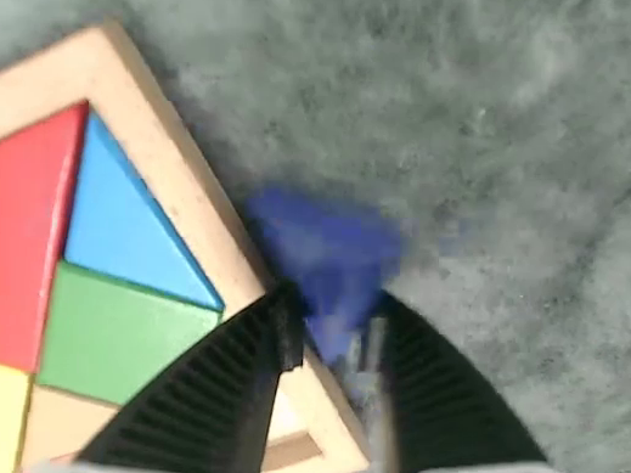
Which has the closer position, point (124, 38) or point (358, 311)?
point (124, 38)

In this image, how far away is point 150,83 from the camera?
0.107m

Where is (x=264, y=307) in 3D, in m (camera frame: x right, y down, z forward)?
(-0.011, 0.015, 0.118)

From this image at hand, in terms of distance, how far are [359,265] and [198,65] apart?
2.13 inches

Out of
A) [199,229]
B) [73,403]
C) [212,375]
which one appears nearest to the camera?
[212,375]

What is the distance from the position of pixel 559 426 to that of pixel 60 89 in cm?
14.5

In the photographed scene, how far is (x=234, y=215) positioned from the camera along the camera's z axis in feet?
0.401

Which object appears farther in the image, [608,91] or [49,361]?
[49,361]

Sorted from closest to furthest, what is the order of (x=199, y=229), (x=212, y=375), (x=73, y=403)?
(x=212, y=375) → (x=199, y=229) → (x=73, y=403)

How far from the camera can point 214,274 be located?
126 mm

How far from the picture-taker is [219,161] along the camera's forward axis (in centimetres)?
11.7

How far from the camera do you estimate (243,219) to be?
0.407 ft

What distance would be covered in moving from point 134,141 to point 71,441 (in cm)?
9.0

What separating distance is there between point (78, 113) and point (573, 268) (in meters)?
0.109

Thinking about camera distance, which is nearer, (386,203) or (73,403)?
(386,203)

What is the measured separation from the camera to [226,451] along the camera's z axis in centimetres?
8.5

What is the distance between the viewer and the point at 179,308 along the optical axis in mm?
130

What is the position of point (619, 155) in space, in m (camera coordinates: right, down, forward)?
(0.061, -0.016, 0.108)

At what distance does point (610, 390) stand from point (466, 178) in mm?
74

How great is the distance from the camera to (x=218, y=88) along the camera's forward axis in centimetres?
10.8

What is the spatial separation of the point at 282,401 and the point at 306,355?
2.3 cm

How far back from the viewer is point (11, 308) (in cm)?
13.1

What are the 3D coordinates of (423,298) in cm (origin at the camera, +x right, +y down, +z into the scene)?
(2.6, 1.5, 13.2)
